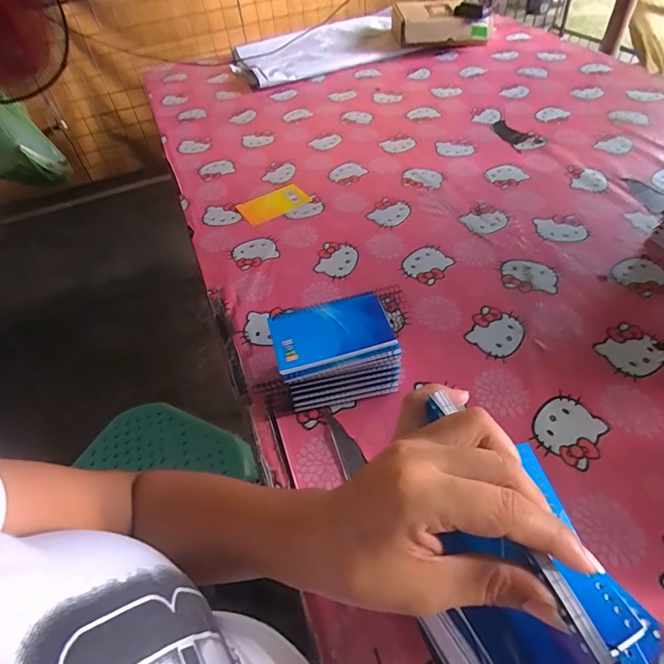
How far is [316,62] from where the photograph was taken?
4.119 ft

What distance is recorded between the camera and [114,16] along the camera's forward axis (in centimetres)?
141.6

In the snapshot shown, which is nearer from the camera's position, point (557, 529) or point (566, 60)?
point (557, 529)

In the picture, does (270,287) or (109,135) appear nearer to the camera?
(270,287)

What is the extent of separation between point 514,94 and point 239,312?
917mm

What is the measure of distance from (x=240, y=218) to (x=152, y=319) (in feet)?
4.26

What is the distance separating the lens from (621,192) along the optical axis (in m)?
0.77

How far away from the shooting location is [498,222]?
736 millimetres

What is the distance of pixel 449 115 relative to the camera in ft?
3.35

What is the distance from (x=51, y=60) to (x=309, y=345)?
167.5 centimetres

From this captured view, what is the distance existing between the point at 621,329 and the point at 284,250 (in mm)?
522

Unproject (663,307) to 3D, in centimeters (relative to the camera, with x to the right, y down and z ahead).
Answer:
(46.3, -3.4, 59.1)

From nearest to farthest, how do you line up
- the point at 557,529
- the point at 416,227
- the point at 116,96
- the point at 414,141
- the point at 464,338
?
the point at 557,529 → the point at 464,338 → the point at 416,227 → the point at 414,141 → the point at 116,96

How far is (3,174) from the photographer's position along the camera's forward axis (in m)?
1.40

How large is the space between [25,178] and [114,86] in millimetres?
435

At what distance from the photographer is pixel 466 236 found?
721mm

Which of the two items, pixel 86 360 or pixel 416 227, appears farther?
pixel 86 360

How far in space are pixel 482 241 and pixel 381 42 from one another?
3.173ft

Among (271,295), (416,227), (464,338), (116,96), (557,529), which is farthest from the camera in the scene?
(116,96)

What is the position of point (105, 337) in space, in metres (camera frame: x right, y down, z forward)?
(-1.018, 0.025, 1.897)

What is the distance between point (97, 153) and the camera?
1.61m

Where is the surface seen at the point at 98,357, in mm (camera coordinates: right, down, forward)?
(-1046, 115, 1888)

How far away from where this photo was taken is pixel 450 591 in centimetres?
17.8
